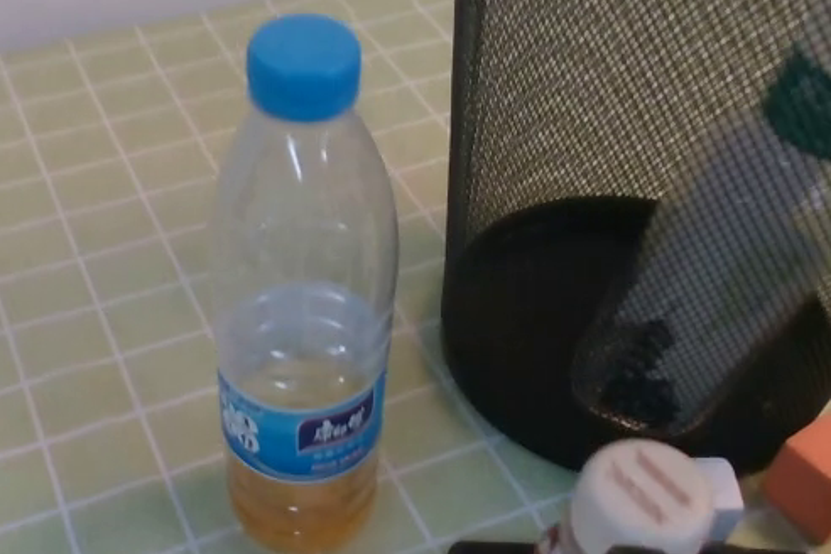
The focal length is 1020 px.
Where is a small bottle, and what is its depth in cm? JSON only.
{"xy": [303, 223], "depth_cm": 30.5}
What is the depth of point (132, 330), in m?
0.53
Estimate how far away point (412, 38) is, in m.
0.69
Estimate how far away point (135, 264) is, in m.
0.56
